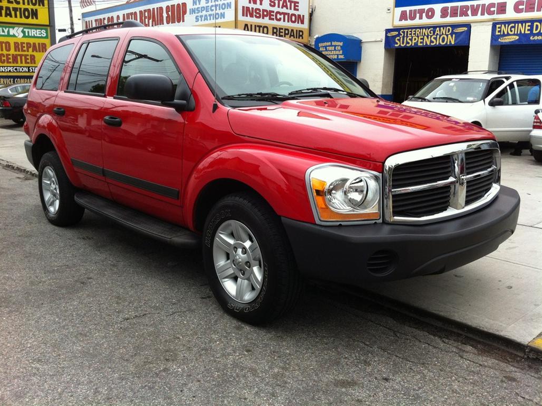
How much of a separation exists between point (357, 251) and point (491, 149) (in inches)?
56.7

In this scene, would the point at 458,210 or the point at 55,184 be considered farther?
the point at 55,184

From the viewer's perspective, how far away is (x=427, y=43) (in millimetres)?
16688

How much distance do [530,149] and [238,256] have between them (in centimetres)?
931

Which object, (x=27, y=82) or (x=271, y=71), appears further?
(x=27, y=82)

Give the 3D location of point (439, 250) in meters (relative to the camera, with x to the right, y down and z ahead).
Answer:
(0.93, 0.26, 3.06)

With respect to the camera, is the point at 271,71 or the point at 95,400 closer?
the point at 95,400

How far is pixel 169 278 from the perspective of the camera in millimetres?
4434

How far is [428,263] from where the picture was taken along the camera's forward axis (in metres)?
3.05

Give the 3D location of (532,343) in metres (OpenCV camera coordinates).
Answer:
(1.56, 0.84, 3.30)

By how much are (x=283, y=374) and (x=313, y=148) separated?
4.18ft

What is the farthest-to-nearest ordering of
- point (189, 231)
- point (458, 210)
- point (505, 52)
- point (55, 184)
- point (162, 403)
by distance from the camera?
point (505, 52), point (55, 184), point (189, 231), point (458, 210), point (162, 403)

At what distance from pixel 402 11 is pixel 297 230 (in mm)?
15843

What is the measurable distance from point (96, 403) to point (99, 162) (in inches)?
101

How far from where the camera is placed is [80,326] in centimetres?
356

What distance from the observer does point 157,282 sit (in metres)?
4.35

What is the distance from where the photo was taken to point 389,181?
299 centimetres

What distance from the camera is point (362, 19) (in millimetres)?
18500

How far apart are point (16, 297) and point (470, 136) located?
3.35 metres

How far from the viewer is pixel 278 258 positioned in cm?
323

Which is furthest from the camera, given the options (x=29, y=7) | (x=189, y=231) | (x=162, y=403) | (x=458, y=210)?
(x=29, y=7)

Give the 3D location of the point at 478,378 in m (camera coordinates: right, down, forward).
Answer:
(1.13, 0.96, 3.02)

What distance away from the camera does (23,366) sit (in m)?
3.07
